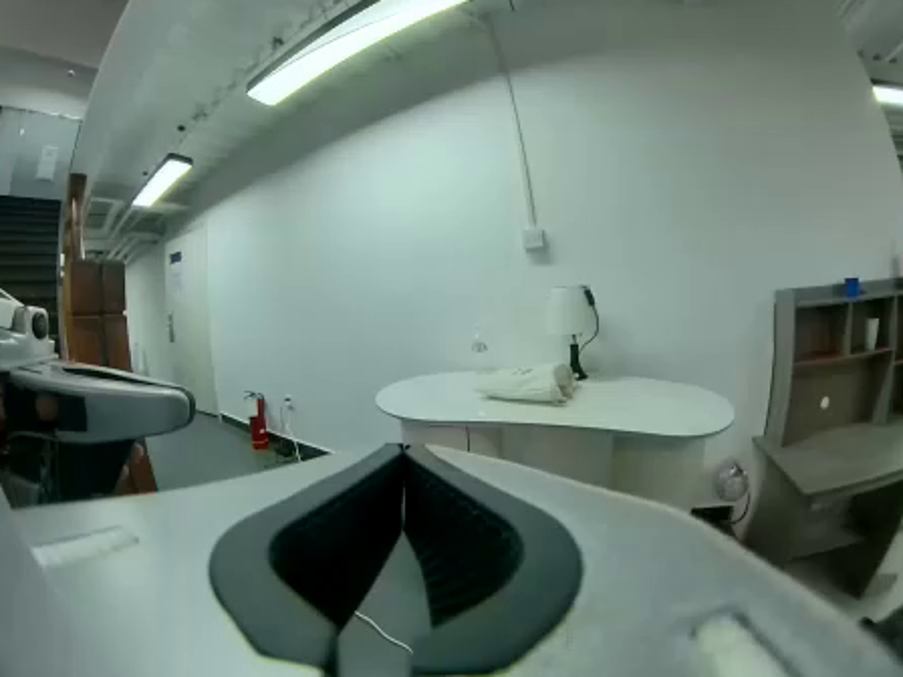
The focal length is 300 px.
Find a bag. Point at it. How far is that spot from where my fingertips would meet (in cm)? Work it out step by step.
Where the fingertips would meet: at (392, 442), depth: about 10.7 cm
Bag: at (533, 385), depth: about 92.4 cm
Ahead = object depth - fingertip depth = 92.4 - 10.7 = 81.7 cm
Right of the fingertips: about 40.1 cm
Down from the fingertips: about 22.6 cm
Distance = sqrt(ahead^2 + right^2 + down^2) = sqrt(81.7^2 + 40.1^2 + 22.6^2) = 93.8 cm
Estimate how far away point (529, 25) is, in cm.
119.5
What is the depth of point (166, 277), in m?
3.25
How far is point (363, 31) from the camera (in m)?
1.03
